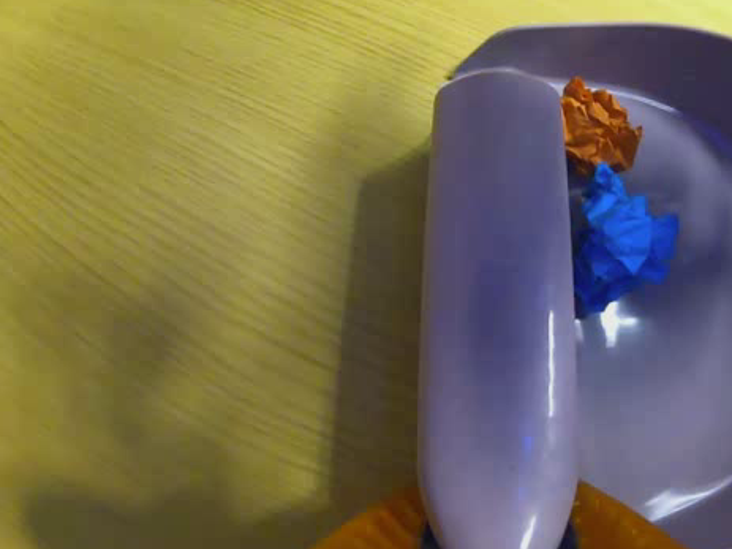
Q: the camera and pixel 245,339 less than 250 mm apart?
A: yes
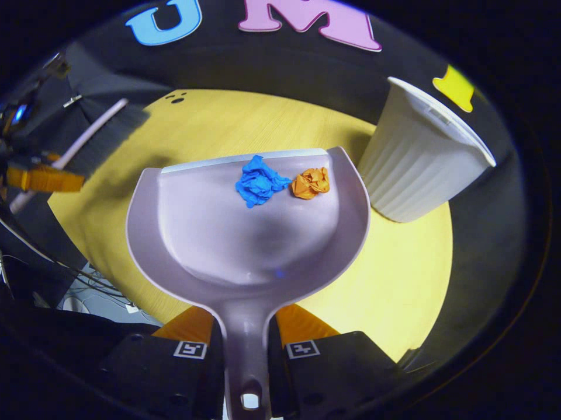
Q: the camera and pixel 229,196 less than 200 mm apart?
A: yes
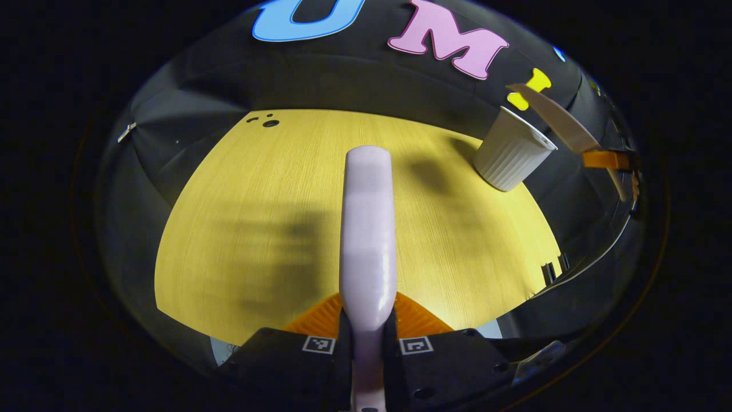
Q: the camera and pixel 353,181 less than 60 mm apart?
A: no
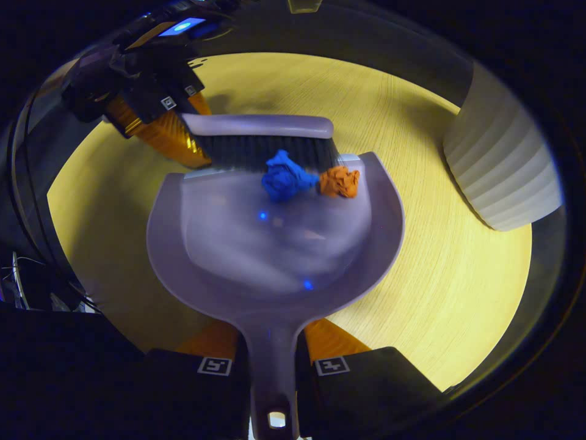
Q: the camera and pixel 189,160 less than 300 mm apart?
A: yes
